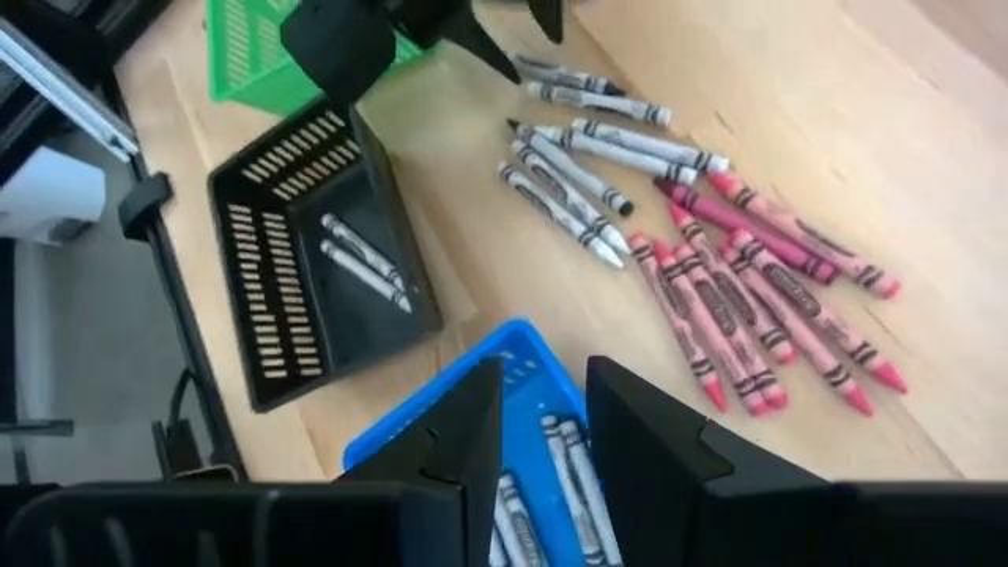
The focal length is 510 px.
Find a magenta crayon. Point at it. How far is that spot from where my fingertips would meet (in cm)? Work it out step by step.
Where the fingertips would meet: at (549, 374), depth ≈ 10.9 cm
Magenta crayon: at (673, 312), depth ≈ 24.0 cm
Ahead = object depth − fingertip depth = 24.0 − 10.9 = 13.1 cm
Right of the fingertips ≈ 7.1 cm
Down from the fingertips ≈ -0.7 cm
Total distance = √(ahead² + right² + down²) = √(13.1² + 7.1² + (-0.7)²) = 14.9 cm
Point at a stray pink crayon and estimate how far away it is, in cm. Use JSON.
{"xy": [736, 191], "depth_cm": 23.8}
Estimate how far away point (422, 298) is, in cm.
27.2
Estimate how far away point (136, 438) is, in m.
1.566
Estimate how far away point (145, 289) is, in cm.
167.0
